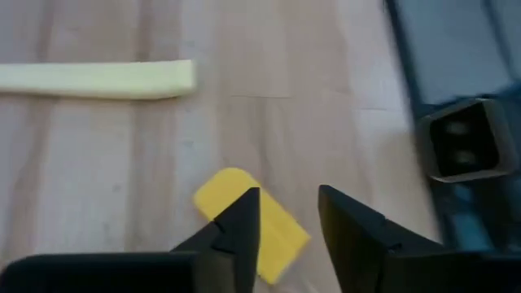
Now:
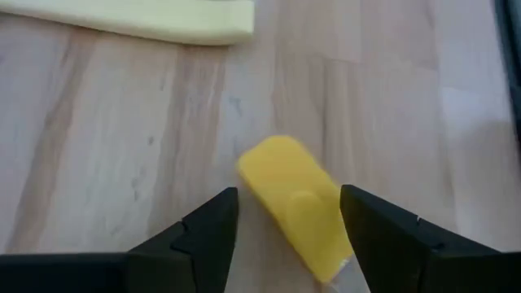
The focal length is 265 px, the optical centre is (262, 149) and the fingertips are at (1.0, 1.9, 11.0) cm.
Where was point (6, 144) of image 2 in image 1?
out of view
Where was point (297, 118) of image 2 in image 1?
[240, 151]
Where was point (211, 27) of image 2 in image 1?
[159, 85]
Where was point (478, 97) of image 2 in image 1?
[382, 112]
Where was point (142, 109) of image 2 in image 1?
[106, 161]
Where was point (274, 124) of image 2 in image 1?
[222, 159]
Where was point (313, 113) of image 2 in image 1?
[253, 145]
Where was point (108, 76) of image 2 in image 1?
[71, 135]
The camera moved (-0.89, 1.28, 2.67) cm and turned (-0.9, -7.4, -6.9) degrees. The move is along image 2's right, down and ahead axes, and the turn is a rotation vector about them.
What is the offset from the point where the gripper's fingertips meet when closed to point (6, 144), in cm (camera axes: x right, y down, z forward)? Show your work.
Match in image 1: out of view, so can't triangulate
Estimated depth: about 10.0 cm
Right of the camera = (x - centre x) * depth / focal length = (6 - 262) * 10.0 / 265 = -9.7 cm
Down from the camera = (y - centre y) * depth / focal length = (144 - 149) * 10.0 / 265 = -0.2 cm
From the fingertips = (right, down, depth) - fingertips = (-9.7, -0.2, 10.0) - (1.0, 1.9, 11.0) = (-10.7, -2.1, -1.0) cm
Would closing now pinch that exact spot? no
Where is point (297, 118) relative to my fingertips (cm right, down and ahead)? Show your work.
Match in image 1: (240, 151)
Lens distortion: small
Corrected for the turn = (240, 151) rotated by (0.9, 7.4, 6.9) degrees = (274, 146)
Shift in y = 146 - 118 = 28 px
Pixels from centre = 146 - 149 = -3 px
Depth = (focal length * move down - pixels from centre * move ahead) / shift = (265 * 1.28 - (-3) * 2.67) / 28 = (339.2 - (-8.01)) / 28 = 347.21 / 28 = 12.4 cm
Right of the camera = (x - centre x) * depth / focal length = (297 - 262) * 12.4 / 265 = 1.6 cm
Down from the camera = (y - centre y) * depth / focal length = (118 - 149) * 12.4 / 265 = -1.5 cm
From the fingertips = (right, down, depth) - fingertips = (1.6, -1.5, 12.4) - (1.0, 1.9, 11.0) = (0.6, -3.4, 1.4) cm
Would closing now pinch that exact spot? no
